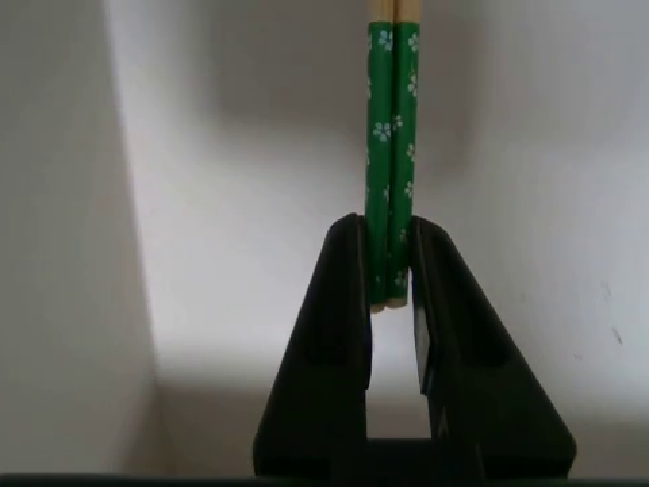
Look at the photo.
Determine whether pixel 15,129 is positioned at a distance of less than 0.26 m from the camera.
Yes.
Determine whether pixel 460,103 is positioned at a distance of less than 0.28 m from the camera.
Yes.
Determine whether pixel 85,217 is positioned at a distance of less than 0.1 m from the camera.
No.
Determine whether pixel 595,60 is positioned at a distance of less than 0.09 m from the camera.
No.
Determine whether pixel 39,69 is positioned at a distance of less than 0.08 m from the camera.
No.
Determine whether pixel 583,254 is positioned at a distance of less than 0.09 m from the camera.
No.
